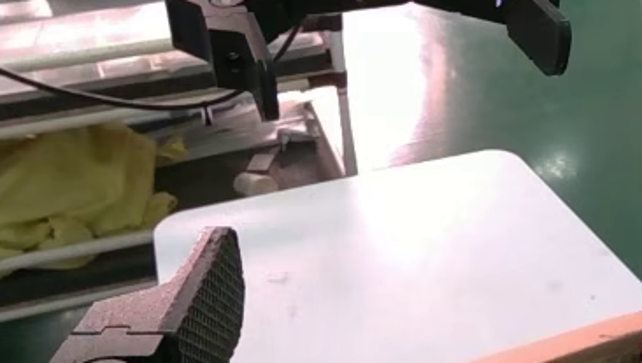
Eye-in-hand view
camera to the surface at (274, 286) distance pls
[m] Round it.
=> 0.97m from the camera.
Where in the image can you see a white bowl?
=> I can't see the white bowl here.
